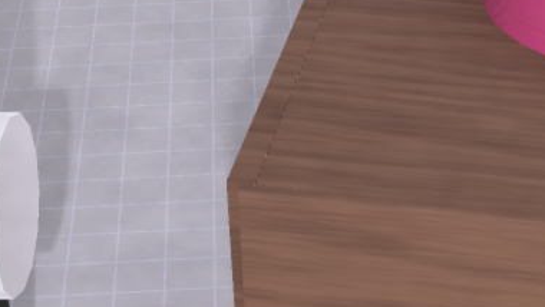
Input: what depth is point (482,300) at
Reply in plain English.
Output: About 44.0 centimeters.
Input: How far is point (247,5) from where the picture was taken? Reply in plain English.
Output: 124.3 centimeters or so.
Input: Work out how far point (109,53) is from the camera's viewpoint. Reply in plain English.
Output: Roughly 118.6 centimeters.
